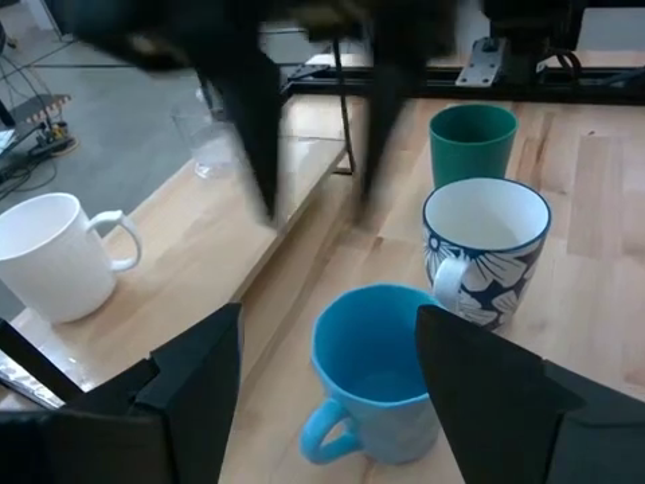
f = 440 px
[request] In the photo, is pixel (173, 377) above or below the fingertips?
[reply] below
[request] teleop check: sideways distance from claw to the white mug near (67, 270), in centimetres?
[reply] left: 19 cm
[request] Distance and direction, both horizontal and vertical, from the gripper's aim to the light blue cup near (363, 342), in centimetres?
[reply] right: 4 cm, down: 12 cm
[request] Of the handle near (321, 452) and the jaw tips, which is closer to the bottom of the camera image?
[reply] the handle near (321, 452)
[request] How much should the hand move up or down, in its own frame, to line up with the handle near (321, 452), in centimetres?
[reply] down: 15 cm
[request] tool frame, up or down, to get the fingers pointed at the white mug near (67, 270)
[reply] down
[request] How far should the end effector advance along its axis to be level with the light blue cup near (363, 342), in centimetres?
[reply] ~17 cm
